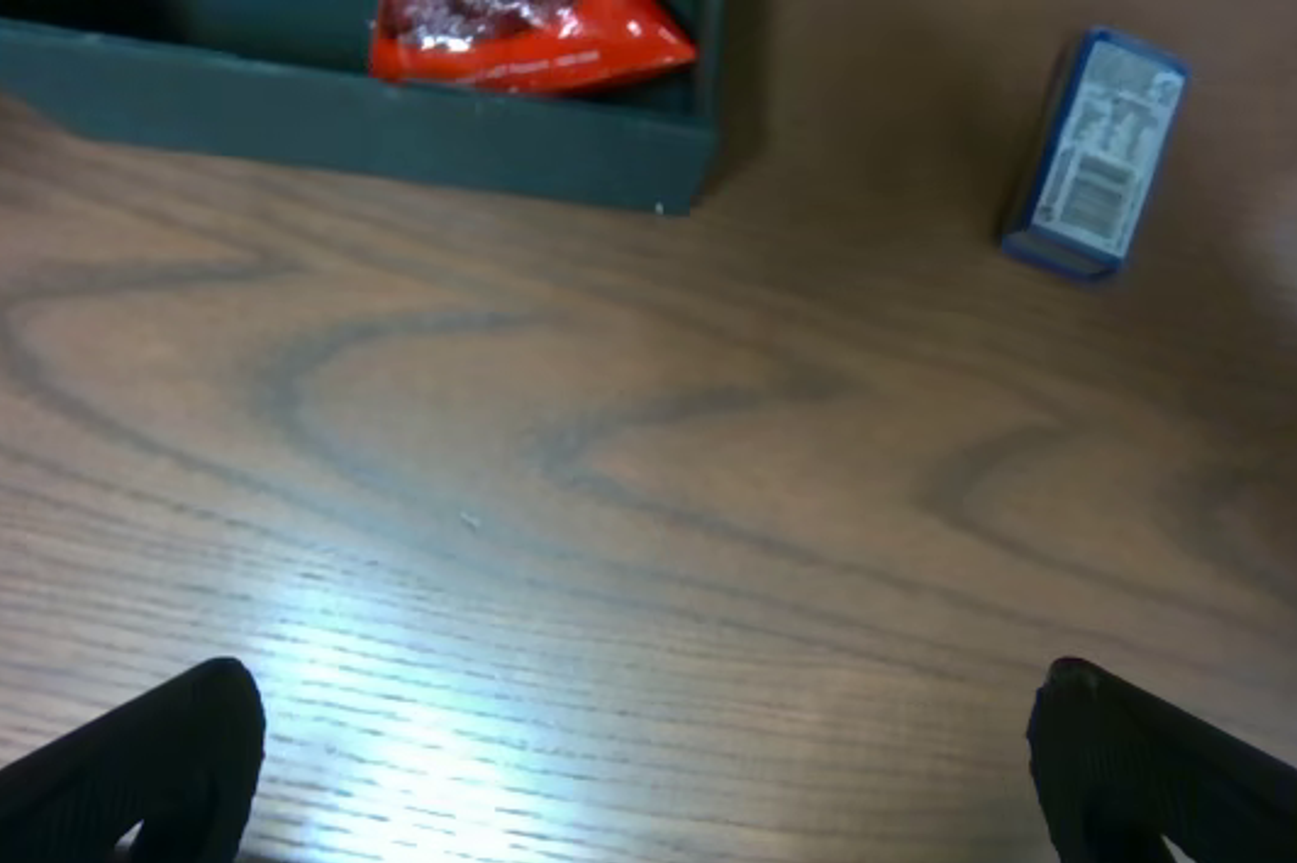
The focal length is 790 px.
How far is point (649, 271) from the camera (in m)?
0.277
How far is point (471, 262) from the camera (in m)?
0.272
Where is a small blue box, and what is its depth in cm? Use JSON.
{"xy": [1115, 106], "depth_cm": 26.7}
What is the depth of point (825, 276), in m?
0.282
